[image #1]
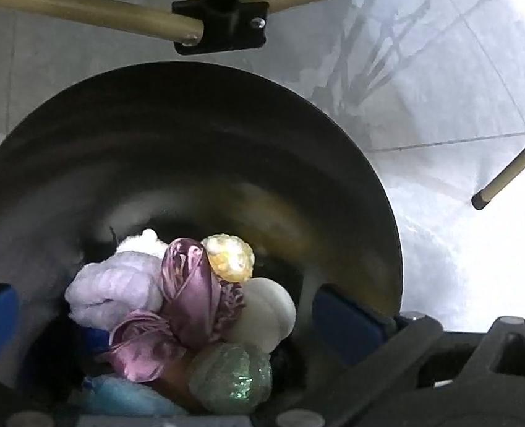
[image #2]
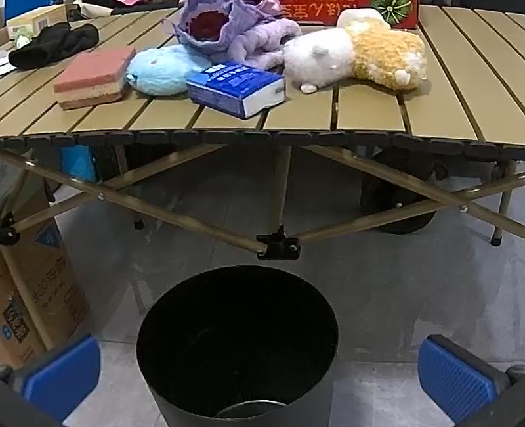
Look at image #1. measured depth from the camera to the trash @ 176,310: 13.3 inches
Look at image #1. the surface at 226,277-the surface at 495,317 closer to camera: The surface at 226,277
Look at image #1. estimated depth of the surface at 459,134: 26.2 inches
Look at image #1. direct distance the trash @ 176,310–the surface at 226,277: 2.7 inches
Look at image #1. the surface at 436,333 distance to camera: 3.6 inches
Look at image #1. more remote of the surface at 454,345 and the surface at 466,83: The surface at 466,83
